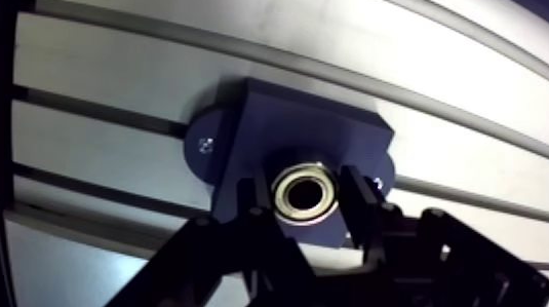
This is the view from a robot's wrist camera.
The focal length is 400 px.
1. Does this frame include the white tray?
no
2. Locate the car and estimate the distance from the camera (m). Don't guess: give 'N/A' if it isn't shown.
N/A
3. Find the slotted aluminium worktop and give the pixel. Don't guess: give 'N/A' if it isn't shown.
[111, 142]
